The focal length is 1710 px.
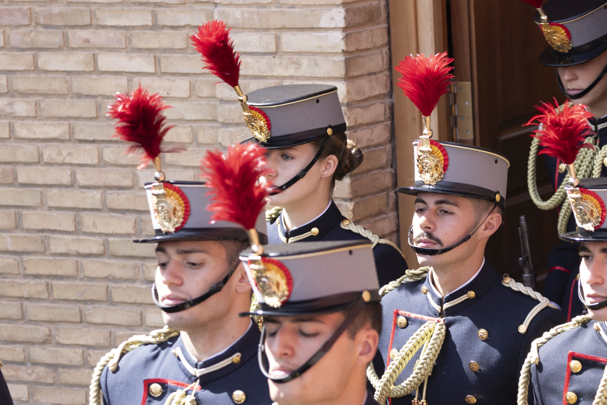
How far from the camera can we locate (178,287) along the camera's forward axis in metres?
5.13

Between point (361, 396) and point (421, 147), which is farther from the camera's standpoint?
point (421, 147)

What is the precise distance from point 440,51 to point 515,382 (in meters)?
3.11

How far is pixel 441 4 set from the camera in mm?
8547

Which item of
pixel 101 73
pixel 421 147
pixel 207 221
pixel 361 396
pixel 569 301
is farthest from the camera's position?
pixel 101 73

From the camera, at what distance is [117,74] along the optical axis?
8937 mm

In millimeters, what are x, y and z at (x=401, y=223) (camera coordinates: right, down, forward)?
(503, 110, 8828)

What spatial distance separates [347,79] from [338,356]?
3.94 m

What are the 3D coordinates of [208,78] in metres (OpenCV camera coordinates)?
(-0.48, -0.63, 8.66)

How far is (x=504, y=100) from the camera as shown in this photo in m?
9.63

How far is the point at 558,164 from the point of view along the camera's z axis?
26.8 feet

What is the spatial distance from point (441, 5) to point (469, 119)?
0.78 m

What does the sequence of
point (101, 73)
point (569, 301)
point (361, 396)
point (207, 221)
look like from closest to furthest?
point (361, 396) → point (207, 221) → point (569, 301) → point (101, 73)

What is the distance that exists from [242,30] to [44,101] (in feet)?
4.57

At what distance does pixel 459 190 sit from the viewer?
6.09 metres

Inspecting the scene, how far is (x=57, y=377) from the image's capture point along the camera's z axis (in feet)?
31.1

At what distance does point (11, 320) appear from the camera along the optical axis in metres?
9.52

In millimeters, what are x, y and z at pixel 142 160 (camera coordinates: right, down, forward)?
(-503, -133, 5363)

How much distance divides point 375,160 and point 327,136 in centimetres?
130

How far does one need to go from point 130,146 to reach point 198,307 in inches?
22.6

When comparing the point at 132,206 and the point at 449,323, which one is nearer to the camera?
the point at 449,323

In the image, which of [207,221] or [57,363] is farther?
[57,363]

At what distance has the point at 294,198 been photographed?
7059 millimetres
